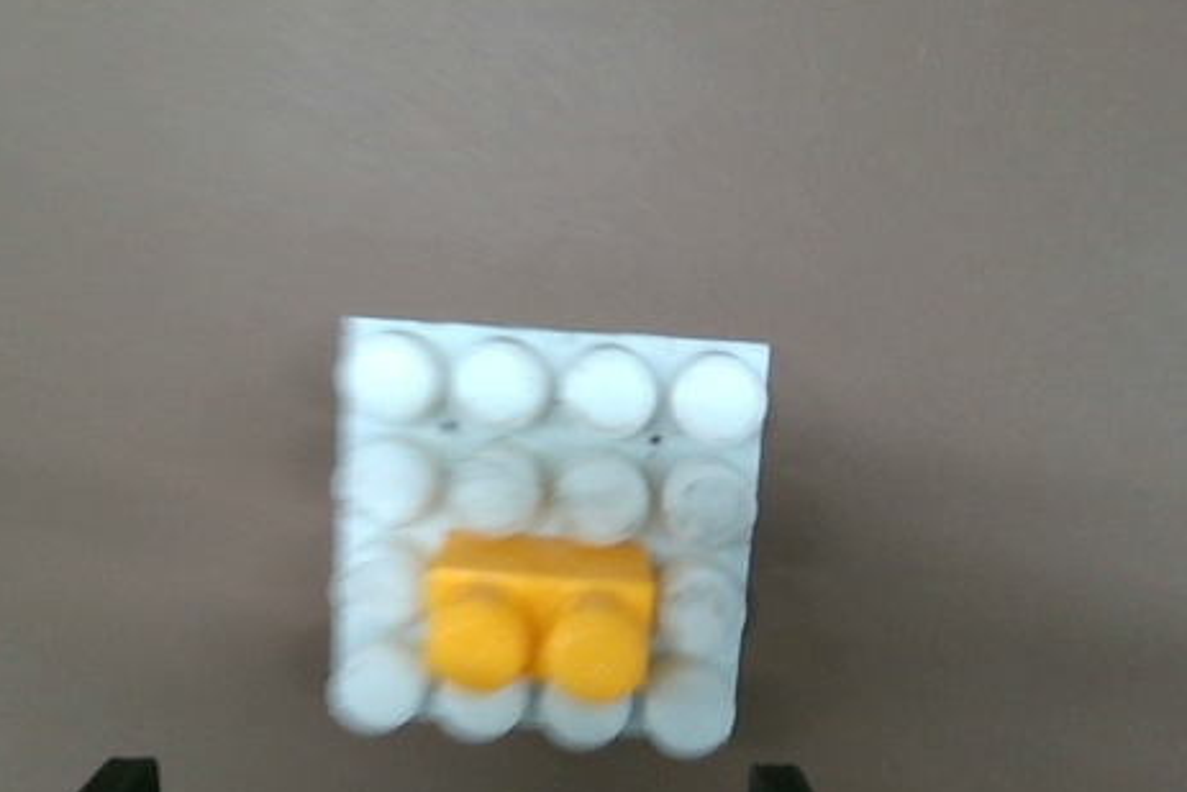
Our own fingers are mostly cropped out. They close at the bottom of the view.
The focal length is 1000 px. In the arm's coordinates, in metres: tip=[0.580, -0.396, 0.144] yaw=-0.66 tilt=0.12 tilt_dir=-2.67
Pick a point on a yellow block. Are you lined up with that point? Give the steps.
Yellow block: at (539, 611)
Going straight down, the gripper lands at: (505, 542)
Error right in the image ≈ 0.010 m
Error up in the image ≈ -0.015 m
Image right, in the arm's axes = (cos(yaw), sin(yaw)) = (cos(-0.66), sin(-0.66)) = (0.790, -0.613)
Image up, in the arm's axes = (-sin(yaw), cos(yaw)) = (0.613, 0.790)
Move = error right × image right + error up × image up = 0.010 × (0.790, -0.613) + (-0.015) × (0.613, 0.790) = (-0.001, -0.018) m
Goal = tip + move = (0.580, -0.396) + (-0.001, -0.018) = (0.579, -0.414) m
Distance to move = √((-0.001)² + (-0.018)²) = 0.018 m
Lined up (within 0.02 m)? 0.018 < 0.02, so yes
